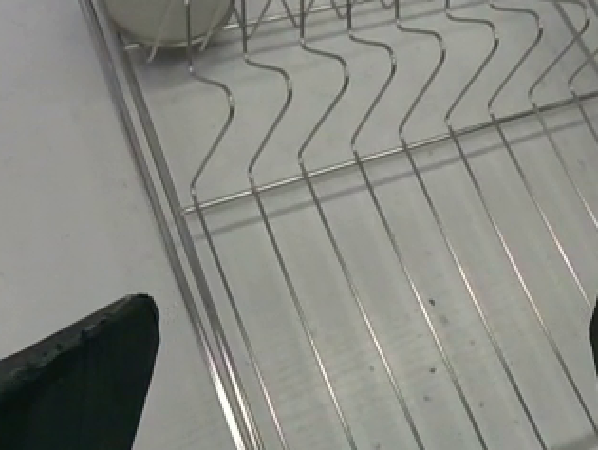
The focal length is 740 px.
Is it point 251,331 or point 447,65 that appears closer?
point 251,331

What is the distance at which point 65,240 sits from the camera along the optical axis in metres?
0.408

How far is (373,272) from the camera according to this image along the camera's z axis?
0.412 meters

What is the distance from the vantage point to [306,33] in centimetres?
47.6

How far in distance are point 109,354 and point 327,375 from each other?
0.263 meters

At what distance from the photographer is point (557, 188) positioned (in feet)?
1.452

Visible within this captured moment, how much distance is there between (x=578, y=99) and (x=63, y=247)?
0.327 metres

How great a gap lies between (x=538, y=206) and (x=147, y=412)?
249mm

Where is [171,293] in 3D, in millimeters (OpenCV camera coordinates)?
(-65, 36, 399)

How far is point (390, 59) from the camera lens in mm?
473

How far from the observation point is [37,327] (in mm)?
388

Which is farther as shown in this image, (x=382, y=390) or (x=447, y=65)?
(x=447, y=65)

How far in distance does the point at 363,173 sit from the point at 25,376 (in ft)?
1.115

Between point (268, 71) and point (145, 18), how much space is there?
0.274 feet

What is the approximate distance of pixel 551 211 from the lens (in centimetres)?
43.6

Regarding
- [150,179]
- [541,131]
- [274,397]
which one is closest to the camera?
[274,397]

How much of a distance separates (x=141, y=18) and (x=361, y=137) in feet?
0.457

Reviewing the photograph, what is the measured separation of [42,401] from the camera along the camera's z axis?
0.360 ft

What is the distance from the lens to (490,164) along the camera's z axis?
1.464 ft

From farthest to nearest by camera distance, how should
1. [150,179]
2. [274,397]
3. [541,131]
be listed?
[541,131]
[150,179]
[274,397]

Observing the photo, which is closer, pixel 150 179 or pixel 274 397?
pixel 274 397

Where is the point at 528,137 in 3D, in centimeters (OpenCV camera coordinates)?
(14.6, -5.6, 45.7)

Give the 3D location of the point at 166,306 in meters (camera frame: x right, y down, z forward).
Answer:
(-0.067, 0.042, 0.397)
